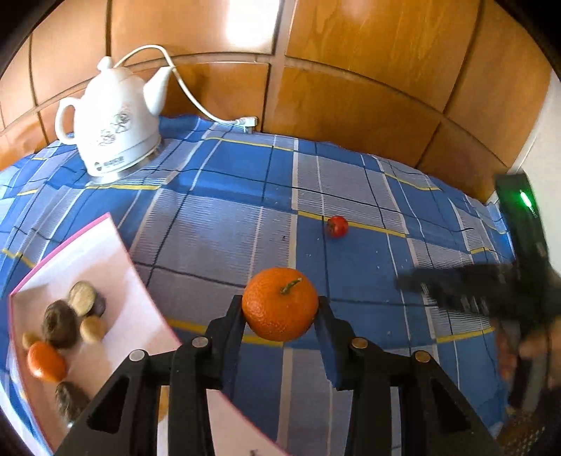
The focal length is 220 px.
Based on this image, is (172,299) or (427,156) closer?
(172,299)

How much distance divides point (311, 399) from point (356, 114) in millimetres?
472

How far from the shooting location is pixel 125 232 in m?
0.202

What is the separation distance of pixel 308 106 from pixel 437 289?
392 millimetres

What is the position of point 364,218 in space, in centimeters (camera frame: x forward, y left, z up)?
(28.4, -11.9, 3.6)

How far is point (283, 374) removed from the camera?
151mm

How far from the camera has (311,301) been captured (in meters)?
0.105

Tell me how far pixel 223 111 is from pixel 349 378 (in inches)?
18.53

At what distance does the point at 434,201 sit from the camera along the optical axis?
35.7cm

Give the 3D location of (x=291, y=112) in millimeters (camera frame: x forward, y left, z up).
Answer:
(378, -25, 267)

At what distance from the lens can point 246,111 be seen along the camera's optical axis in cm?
37.6

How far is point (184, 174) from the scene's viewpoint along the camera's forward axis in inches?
10.72

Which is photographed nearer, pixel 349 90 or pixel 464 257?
pixel 464 257

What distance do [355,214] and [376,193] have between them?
8.3cm

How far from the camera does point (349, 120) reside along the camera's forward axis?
14.92 inches

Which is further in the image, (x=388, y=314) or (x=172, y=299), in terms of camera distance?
(x=388, y=314)

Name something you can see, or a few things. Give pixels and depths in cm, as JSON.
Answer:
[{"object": "pink tray", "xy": [116, 267], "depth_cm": 17.3}, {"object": "small red fruit", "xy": [337, 226], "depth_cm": 24.0}, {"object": "white kettle", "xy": [112, 123], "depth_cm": 19.3}, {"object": "orange mandarin", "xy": [277, 295], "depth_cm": 10.1}]

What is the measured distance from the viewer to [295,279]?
0.109m
